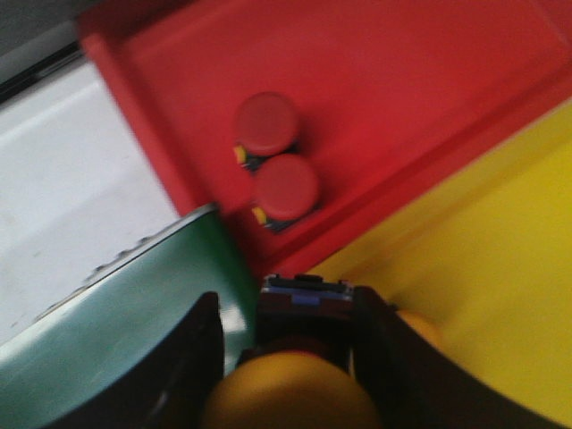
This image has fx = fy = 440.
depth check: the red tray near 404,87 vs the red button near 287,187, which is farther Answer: The red tray
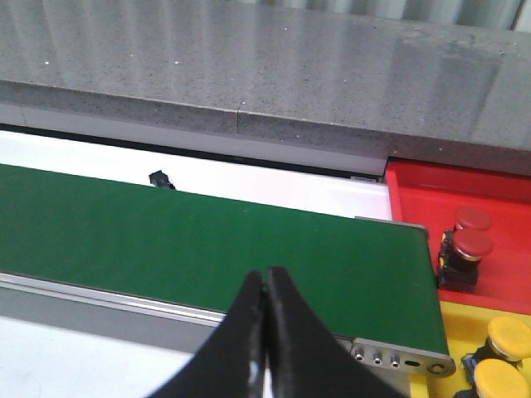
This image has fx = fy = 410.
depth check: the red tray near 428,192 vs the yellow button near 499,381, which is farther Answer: The red tray
